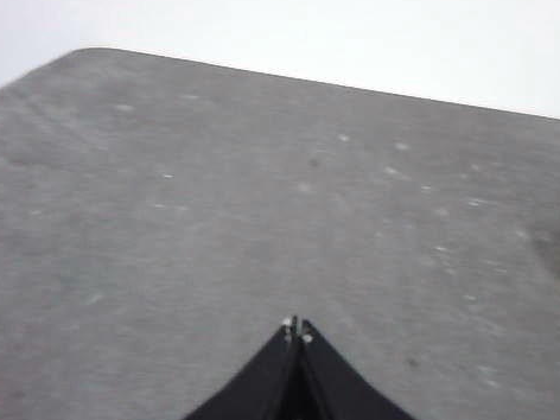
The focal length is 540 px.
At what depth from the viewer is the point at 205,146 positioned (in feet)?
1.707

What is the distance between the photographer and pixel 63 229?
1.229 feet

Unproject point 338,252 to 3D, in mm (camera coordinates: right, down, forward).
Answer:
(43, 31, 390)

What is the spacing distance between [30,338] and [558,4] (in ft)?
2.236

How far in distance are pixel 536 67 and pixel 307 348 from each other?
0.708m

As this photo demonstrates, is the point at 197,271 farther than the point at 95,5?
No

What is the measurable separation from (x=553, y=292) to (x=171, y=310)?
26.5cm

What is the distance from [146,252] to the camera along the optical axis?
0.362 meters

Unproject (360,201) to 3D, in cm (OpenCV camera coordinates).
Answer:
(6.9, -0.8, 46.2)

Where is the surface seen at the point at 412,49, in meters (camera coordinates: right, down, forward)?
(0.173, -0.210, 0.709)

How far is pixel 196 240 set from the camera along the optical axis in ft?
1.251

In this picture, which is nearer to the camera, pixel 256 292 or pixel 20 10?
pixel 256 292

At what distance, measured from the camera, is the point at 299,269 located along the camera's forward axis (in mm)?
365

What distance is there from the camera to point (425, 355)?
12.11 inches

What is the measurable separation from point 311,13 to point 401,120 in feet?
0.605

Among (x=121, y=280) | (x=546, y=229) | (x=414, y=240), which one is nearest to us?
(x=121, y=280)

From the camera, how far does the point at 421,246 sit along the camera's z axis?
41.2 cm

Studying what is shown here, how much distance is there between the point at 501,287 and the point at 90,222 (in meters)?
0.294

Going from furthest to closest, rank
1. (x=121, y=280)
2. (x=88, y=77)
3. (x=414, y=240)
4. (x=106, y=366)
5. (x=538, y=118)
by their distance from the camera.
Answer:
(x=538, y=118)
(x=88, y=77)
(x=414, y=240)
(x=121, y=280)
(x=106, y=366)

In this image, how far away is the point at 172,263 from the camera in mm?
355

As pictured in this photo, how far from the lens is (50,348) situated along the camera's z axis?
28.1 cm

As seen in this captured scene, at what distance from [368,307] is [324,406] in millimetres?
257

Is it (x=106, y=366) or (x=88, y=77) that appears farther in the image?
(x=88, y=77)
